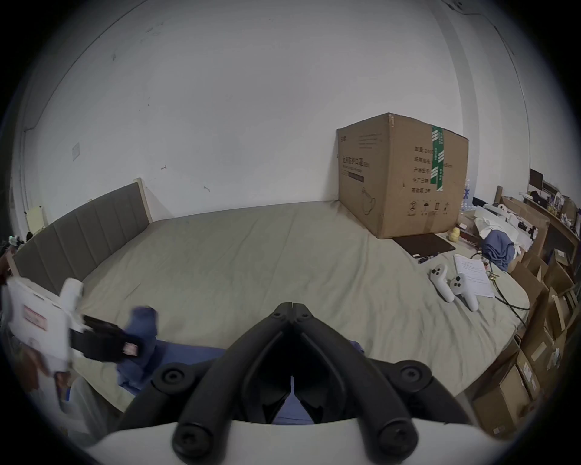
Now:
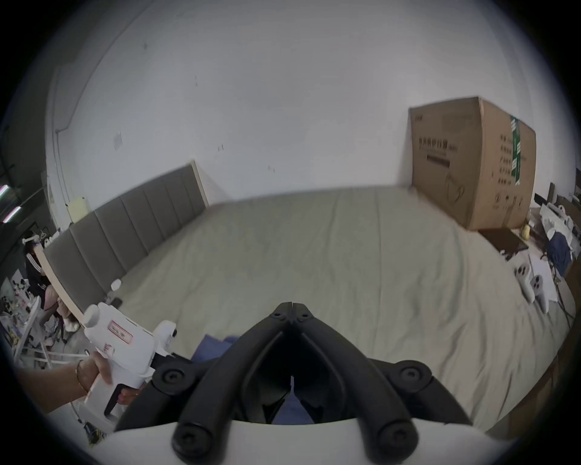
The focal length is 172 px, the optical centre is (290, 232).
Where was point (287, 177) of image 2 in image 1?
[220, 196]
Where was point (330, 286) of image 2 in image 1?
[227, 289]
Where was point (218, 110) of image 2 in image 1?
[164, 131]
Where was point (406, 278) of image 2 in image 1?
[294, 283]
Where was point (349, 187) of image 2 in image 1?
[276, 204]
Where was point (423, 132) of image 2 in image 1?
[346, 151]
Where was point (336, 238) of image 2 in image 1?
[245, 251]
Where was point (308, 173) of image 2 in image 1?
[239, 192]
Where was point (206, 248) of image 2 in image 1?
[143, 260]
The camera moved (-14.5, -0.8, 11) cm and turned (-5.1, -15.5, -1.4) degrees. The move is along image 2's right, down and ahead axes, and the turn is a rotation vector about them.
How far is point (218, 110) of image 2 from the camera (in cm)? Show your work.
Same point in image 1: (164, 131)
Lens distortion: too large to triangulate
Depth: about 90.9 cm
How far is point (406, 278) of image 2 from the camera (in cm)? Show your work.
Same point in image 1: (294, 283)
Lens distortion: too large to triangulate
Depth: about 34.2 cm
